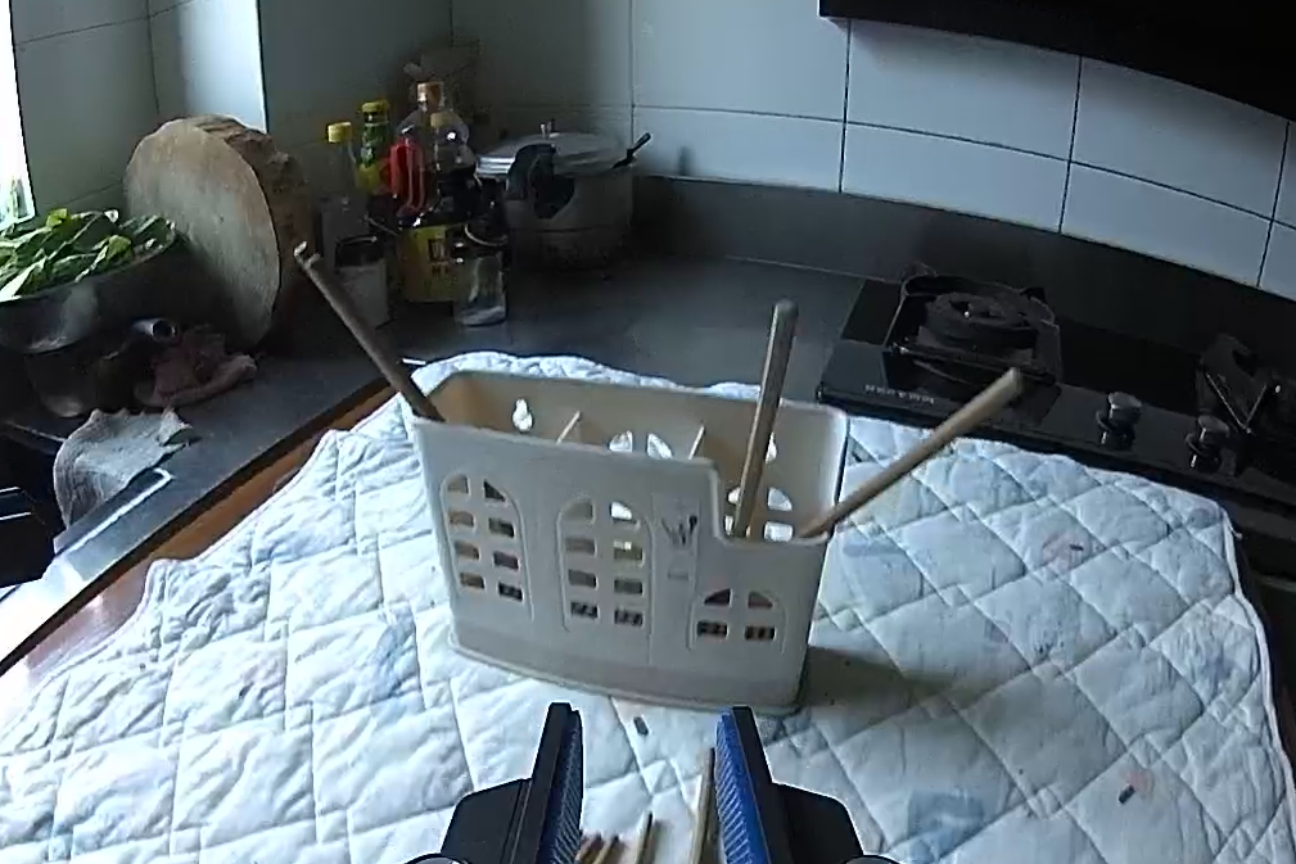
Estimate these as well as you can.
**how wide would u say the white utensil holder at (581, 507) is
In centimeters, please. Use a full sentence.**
From the image, the width of the white utensil holder at (581, 507) is estimated at 18.5 cm.

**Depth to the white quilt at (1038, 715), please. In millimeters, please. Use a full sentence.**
The white quilt at (1038, 715) lies at roughly 380 mm from the camera.

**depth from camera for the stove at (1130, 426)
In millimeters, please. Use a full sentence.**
The stove at (1130, 426) has a depth from the camera of 694 mm.

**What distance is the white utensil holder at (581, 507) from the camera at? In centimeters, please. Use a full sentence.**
From where the picture was taken, the white utensil holder at (581, 507) is about 34.3 cm away.

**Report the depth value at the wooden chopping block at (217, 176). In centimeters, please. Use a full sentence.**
In this image, the depth of the wooden chopping block at (217, 176) is roughly 72.5 cm.

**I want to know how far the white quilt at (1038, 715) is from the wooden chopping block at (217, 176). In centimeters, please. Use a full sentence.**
The actual distance between the white quilt at (1038, 715) and the wooden chopping block at (217, 176) is close to 91.1 cm.

